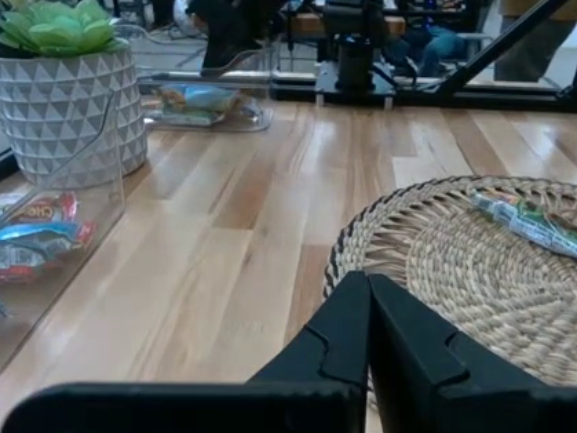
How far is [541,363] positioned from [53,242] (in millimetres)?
345

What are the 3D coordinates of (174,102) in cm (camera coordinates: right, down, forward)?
(-15.3, -15.4, 62.2)

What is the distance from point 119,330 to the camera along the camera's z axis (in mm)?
302

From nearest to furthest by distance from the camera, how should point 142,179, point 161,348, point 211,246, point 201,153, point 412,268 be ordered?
point 161,348
point 412,268
point 211,246
point 142,179
point 201,153

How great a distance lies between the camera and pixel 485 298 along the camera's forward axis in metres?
0.308

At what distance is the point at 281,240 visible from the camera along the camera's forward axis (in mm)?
386

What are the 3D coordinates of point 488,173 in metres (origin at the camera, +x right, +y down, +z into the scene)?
(0.229, -0.050, 0.492)

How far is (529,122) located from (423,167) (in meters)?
0.261

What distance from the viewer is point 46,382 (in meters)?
0.268

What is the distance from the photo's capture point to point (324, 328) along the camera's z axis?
0.243 feet

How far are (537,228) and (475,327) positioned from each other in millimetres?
127

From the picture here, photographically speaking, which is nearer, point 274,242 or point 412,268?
point 412,268

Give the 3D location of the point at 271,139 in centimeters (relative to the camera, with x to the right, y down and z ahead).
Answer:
(-2.0, -9.9, 58.7)

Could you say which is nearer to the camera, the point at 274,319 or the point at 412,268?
the point at 274,319

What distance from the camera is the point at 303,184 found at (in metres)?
0.476

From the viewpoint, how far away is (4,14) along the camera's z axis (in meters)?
0.416

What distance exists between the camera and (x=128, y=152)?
49.1 cm

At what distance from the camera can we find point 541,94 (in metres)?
0.698

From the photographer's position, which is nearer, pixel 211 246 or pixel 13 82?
pixel 211 246

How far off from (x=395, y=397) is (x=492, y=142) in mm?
571

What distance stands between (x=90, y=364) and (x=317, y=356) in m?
0.256

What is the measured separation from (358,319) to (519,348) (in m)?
0.241

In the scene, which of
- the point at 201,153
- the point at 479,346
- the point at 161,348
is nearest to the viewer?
the point at 479,346
